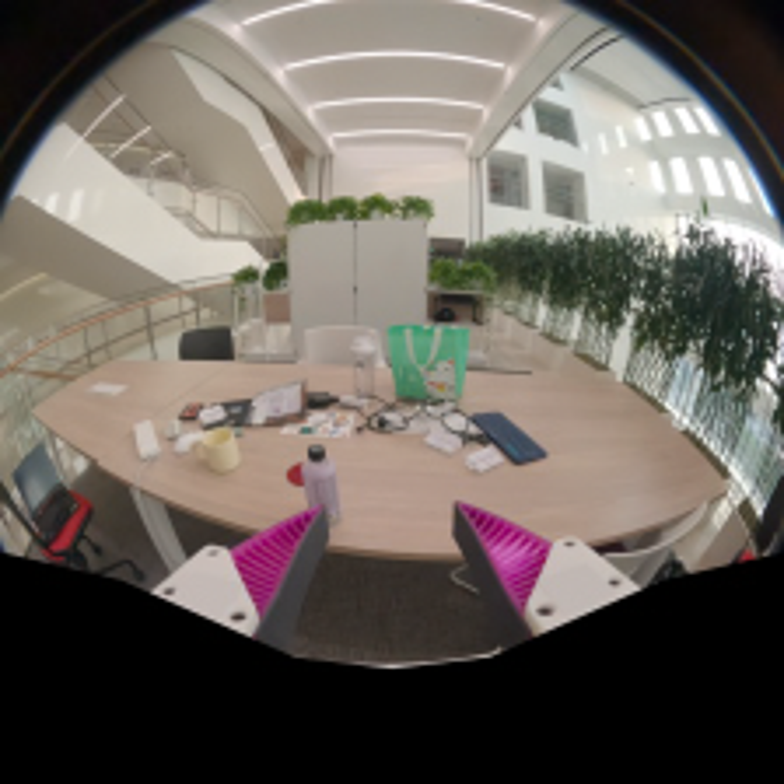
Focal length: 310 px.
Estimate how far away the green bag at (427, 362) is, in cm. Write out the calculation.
Actual size ~ 24.9 cm
Edge pixels: (393, 362), (463, 362)
Size in pixels = 463 - 393 = 70 px
Distance = focal length * actual size / size in pixels = 310 * 24.9 / 70 = 110.3 cm
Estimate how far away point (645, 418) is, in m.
0.980
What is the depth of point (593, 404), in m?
1.118
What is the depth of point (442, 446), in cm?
82.6
